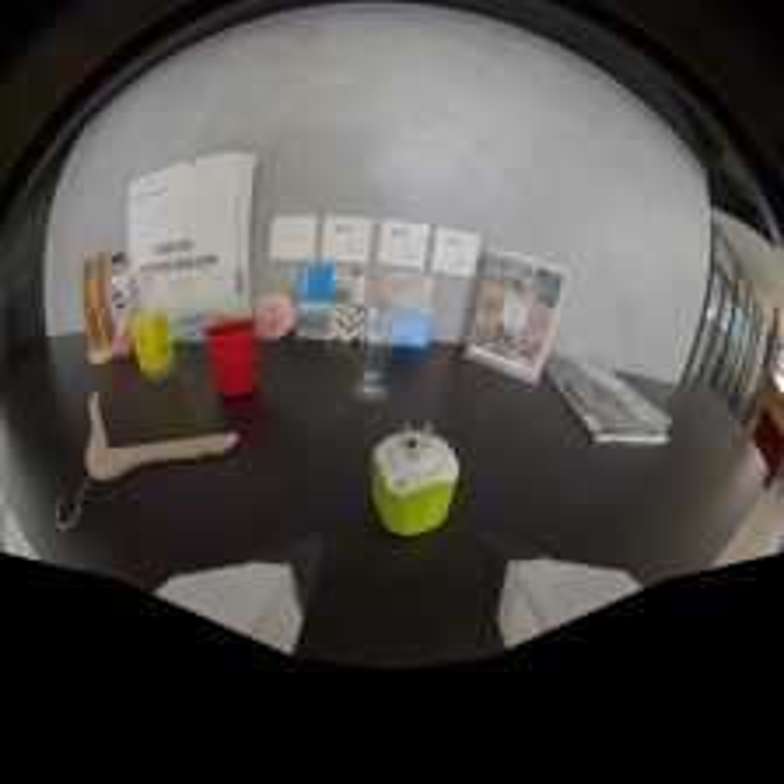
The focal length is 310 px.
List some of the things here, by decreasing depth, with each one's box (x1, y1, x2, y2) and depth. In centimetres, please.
blue white booklet: [294, 266, 368, 343], 53.7 cm
white wall socket: [430, 228, 480, 276], 51.7 cm
white wall socket: [378, 220, 430, 270], 50.4 cm
white wall socket: [322, 217, 371, 262], 49.5 cm
magazine: [466, 248, 567, 382], 49.0 cm
white wall socket: [270, 217, 318, 262], 48.7 cm
magazine: [546, 357, 672, 444], 45.5 cm
pink flower ball: [256, 294, 294, 340], 36.6 cm
white paper bag: [126, 150, 256, 340], 36.4 cm
clear glass: [354, 304, 396, 402], 36.0 cm
yellow-green bottle: [133, 273, 175, 382], 35.3 cm
red plastic cup: [203, 322, 256, 396], 32.2 cm
green travel adapter: [371, 424, 458, 536], 20.3 cm

